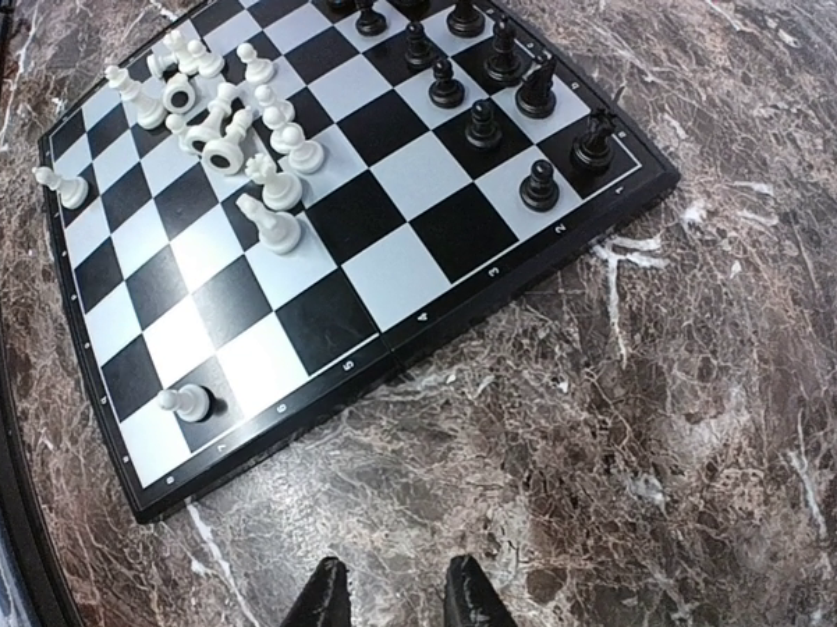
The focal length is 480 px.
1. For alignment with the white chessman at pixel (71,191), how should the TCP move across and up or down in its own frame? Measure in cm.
left 18.6cm / up 6.6cm
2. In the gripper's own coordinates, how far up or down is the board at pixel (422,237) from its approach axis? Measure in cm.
up 4.3cm
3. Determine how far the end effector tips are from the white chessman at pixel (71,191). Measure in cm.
26.2cm
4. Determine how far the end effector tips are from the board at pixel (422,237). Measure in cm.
12.8cm
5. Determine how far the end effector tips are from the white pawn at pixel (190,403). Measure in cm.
12.2cm
